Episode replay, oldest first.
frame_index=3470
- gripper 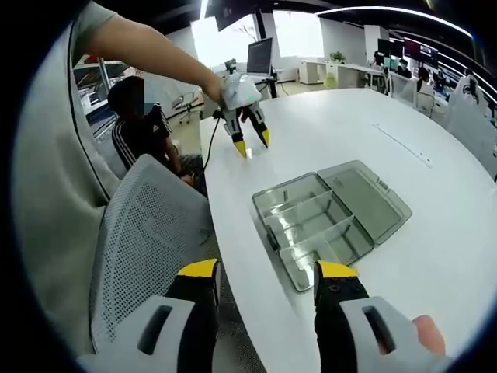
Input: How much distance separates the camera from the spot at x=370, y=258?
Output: 7.5 inches.
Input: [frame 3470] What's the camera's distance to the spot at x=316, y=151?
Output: 15.3 inches.
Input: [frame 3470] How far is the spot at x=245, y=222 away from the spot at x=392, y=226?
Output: 9.9 inches.
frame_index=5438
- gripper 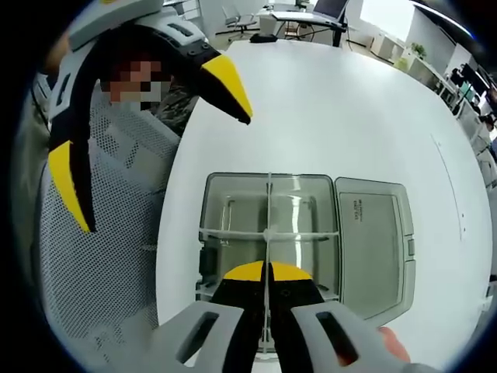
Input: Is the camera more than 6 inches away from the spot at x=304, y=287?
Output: No.
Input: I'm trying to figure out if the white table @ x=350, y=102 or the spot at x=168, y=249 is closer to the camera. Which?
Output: The spot at x=168, y=249.
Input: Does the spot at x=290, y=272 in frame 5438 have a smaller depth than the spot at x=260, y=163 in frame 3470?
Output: Yes.
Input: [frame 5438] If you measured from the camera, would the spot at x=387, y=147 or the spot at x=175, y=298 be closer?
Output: The spot at x=175, y=298.
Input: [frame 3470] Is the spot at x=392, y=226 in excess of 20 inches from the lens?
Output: No.
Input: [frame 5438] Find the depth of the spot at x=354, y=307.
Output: 4.7 inches.
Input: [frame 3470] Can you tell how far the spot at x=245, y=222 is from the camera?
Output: 11.1 inches.
